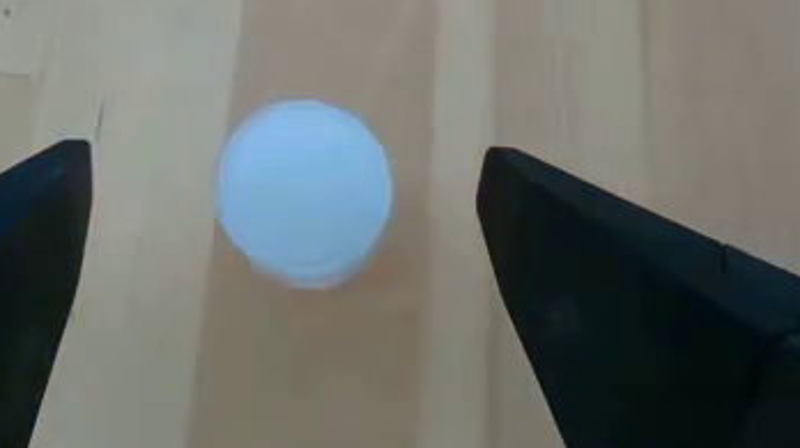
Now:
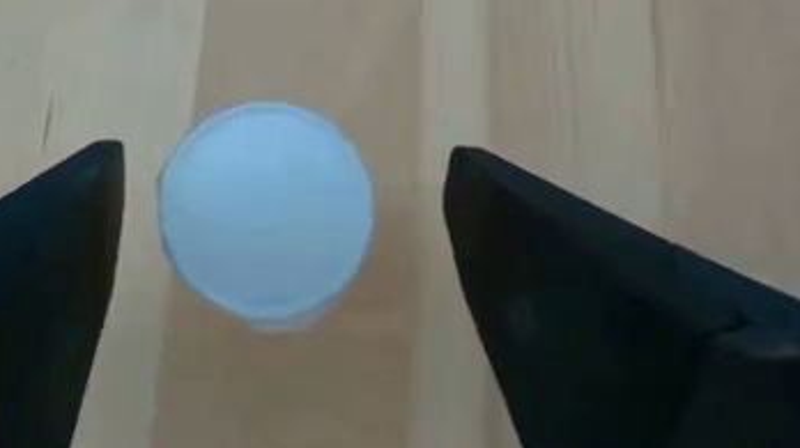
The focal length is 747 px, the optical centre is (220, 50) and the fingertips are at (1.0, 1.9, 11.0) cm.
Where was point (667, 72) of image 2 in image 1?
[654, 78]
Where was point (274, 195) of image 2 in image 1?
[314, 173]
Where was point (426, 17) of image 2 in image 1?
[439, 27]
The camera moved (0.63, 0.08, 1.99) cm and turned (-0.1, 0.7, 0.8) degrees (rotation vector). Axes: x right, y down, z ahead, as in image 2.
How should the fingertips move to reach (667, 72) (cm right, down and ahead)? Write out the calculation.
Same point in image 1: (654, 78)
Lens distortion: small
Corrected for the turn = (654, 78) rotated by (0.1, -0.7, -0.8) degrees = (642, 71)
Shift in x = 642 - 667 = -25 px
Pixels from centre = 642 - 220 = 422 px
Depth = (focal length * move right - pixels from centre * move ahead) / shift = (747 * 0.63 - 422 * 1.99) / (-25) = (470.61 - 839.78) / (-25) = -369.17 / (-25) = 14.8 cm
Right of the camera = (x - centre x) * depth / focal length = (667 - 220) * 14.8 / 747 = 8.9 cm
Down from the camera = (y - centre y) * depth / focal length = (72 - 50) * 14.8 / 747 = 0.4 cm
Offset = (right, down, depth) - fingertips = (8.9, 0.4, 14.8) - (1.0, 1.9, 11.0) = (7.9, -1.5, 3.8) cm
Would closing now pinch that exact spot? no
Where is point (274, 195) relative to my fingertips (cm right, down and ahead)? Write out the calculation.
Same point in image 1: (314, 173)
Lens distortion: small
Corrected for the turn = (314, 173) rotated by (0.1, -0.7, -0.8) degrees = (306, 170)
Shift in x = 306 - 274 = 32 px
Pixels from centre = 306 - 220 = 86 px
Depth = (focal length * move right - pixels from centre * move ahead) / shift = (747 * 0.63 - 86 * 1.99) / 32 = (470.61 - 171.14) / 32 = 299.47 / 32 = 9.4 cm
Right of the camera = (x - centre x) * depth / focal length = (274 - 220) * 9.4 / 747 = 0.7 cm
Down from the camera = (y - centre y) * depth / focal length = (195 - 50) * 9.4 / 747 = 1.8 cm
Offset = (right, down, depth) - fingertips = (0.7, 1.8, 9.4) - (1.0, 1.9, 11.0) = (-0.3, -0.1, -1.6) cm
Would closing now pinch that exact spot? yes
